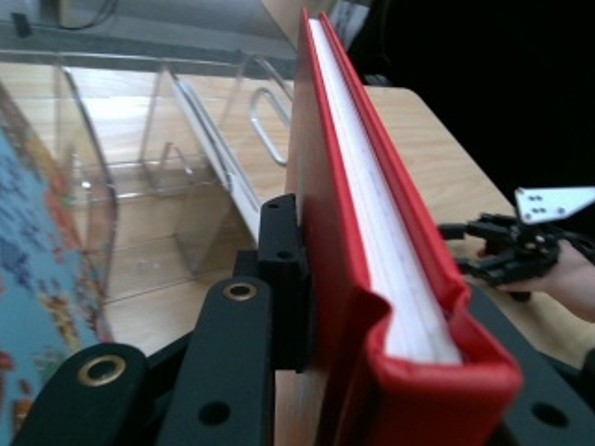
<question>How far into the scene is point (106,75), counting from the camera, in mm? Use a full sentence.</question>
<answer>Point (106,75) is at a depth of 312 mm.</answer>
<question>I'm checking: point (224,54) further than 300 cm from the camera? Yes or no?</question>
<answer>No</answer>
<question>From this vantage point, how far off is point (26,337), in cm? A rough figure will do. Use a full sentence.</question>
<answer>Measured from the camera, point (26,337) is 15 cm away.</answer>
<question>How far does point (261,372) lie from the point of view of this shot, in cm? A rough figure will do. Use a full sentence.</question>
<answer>The estimated depth of point (261,372) from the camera is 6 cm.</answer>
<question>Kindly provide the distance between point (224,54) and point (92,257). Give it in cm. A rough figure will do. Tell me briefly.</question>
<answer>Straight-line distance, point (224,54) to point (92,257): 193 cm.</answer>
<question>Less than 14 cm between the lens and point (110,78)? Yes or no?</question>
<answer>No</answer>
